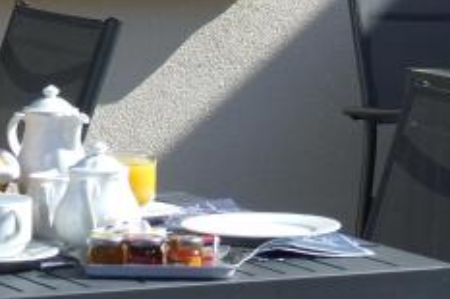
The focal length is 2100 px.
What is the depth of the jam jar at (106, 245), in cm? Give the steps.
Edge pixels: (87, 247), (125, 247)
True size ≈ 4.6 cm
Size in the image = 125 − 87 = 38 px
Depth = focal length × true size ÷ size in the image = 2100 × 4.6 ÷ 38 = 254.2 cm
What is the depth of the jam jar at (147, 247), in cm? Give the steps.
Edge pixels: (124, 248), (166, 248)
True size ≈ 4.9 cm
Size in the image = 166 − 124 = 42 px
Depth = focal length × true size ÷ size in the image = 2100 × 4.9 ÷ 42 = 245.0 cm
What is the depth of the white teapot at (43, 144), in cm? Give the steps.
Edge pixels: (18, 177), (89, 116)
True size ≈ 12.6 cm
Size in the image = √((89 − 18)² + (177 − 116)²) = 94 px
Depth = focal length × true size ÷ size in the image = 2100 × 12.6 ÷ 94 = 281.5 cm
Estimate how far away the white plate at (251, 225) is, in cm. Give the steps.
Edge pixels: (179, 225), (341, 225)
True size ≈ 21.7 cm
Size in the image = 341 − 179 = 162 px
Depth = focal length × true size ÷ size in the image = 2100 × 21.7 ÷ 162 = 281.3 cm
